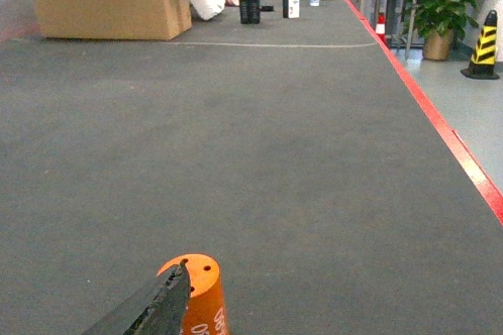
Input: sideways + vertical offset from gripper axis to the orange cap
(1) 8.5 cm to the right, then 15.1 cm down
(2) 8.5 cm to the left, then 15.1 cm down
(3) 8.5 cm to the left, then 15.1 cm up
(4) 8.5 cm to the right, then 15.1 cm up
Output: 2
Input: Along the approach vector, what's the offset from the TCP to the orange cap?
(1) 18.8 cm
(2) 7.7 cm
(3) 5.0 cm
(4) 12.0 cm
Output: 4
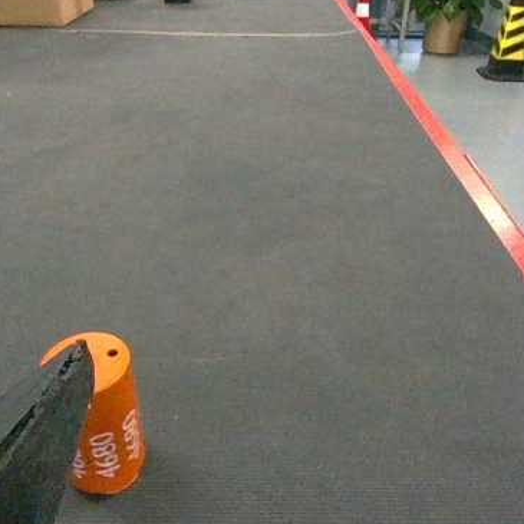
Input: sideways + vertical offset from gripper axis to the cap at (108, 415)
(1) 8.5 cm to the left, then 15.0 cm down
(2) 8.5 cm to the right, then 15.0 cm down
(3) 8.5 cm to the right, then 15.0 cm up
(4) 8.5 cm to the left, then 15.0 cm up
Output: 1
Input: Along the approach vector, what's the offset from the TCP to the cap at (108, 415)?
(1) 7.3 cm
(2) 32.3 cm
(3) 12.0 cm
(4) 19.6 cm
Output: 3
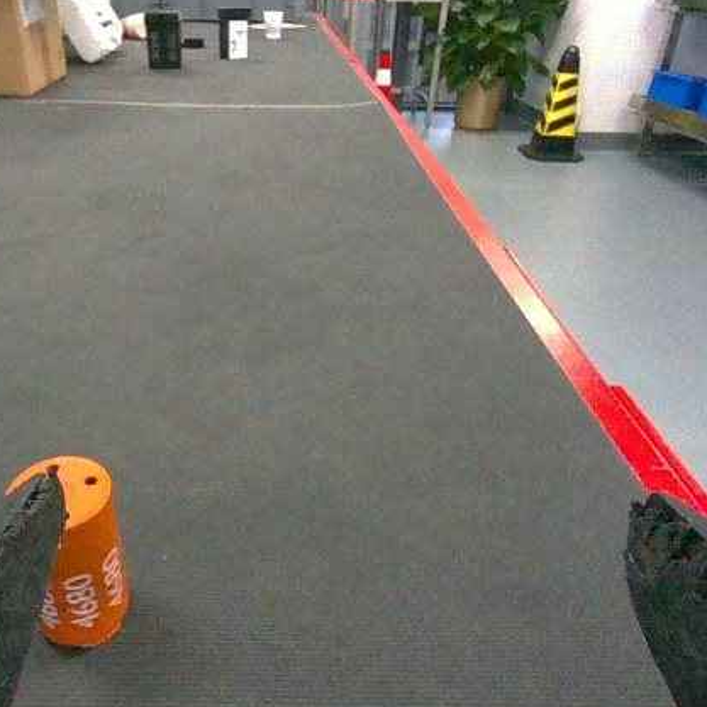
Input: sideways + vertical offset from gripper axis to the orange cap at (83, 556)
(1) 8.4 cm to the right, then 15.2 cm up
(2) 8.4 cm to the left, then 15.2 cm down
(3) 8.4 cm to the right, then 15.2 cm down
(4) 8.4 cm to the left, then 15.2 cm up
Output: 2
Input: Along the approach vector, what's the offset from the TCP to the orange cap at (83, 556)?
(1) 6.7 cm
(2) 12.1 cm
(3) 3.7 cm
(4) 2.0 cm
Output: 2
